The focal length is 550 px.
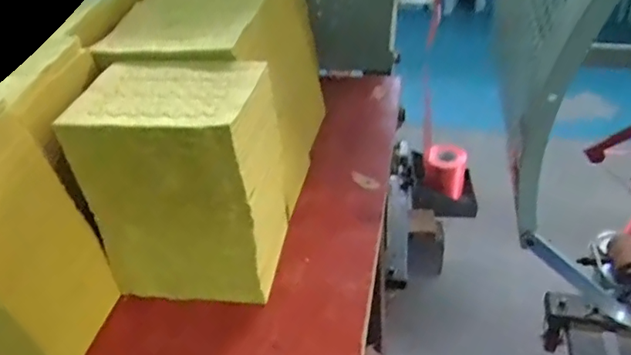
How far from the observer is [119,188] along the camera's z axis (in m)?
0.495

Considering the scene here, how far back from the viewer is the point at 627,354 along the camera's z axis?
1.103 m

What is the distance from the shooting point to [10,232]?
1.505 feet

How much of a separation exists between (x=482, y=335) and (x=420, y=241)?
29.8cm

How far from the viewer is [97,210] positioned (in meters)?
0.516

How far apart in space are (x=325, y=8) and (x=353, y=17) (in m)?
0.051

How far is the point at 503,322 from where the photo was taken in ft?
4.961

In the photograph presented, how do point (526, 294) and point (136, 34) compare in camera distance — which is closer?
point (136, 34)

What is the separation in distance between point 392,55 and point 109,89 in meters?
0.566

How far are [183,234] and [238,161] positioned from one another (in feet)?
0.370

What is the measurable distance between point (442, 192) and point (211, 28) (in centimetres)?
122.7

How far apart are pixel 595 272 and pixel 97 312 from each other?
89.6 centimetres

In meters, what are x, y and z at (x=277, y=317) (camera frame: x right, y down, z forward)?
(-0.038, 0.138, 0.545)

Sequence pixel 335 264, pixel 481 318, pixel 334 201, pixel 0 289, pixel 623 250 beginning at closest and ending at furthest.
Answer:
1. pixel 0 289
2. pixel 335 264
3. pixel 334 201
4. pixel 623 250
5. pixel 481 318

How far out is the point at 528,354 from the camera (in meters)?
1.478

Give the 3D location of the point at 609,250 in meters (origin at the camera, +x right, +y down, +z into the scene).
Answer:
(0.560, 0.139, 1.057)

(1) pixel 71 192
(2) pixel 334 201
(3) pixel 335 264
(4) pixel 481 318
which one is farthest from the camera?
(4) pixel 481 318

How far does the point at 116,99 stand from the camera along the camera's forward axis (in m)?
0.493

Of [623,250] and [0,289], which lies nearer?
[0,289]

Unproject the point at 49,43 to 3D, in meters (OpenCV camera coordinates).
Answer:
(-0.265, -0.133, 0.553)

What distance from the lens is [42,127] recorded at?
48.9 centimetres

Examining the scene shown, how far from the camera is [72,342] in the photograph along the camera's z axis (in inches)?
20.28

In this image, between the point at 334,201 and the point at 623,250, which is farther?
the point at 623,250
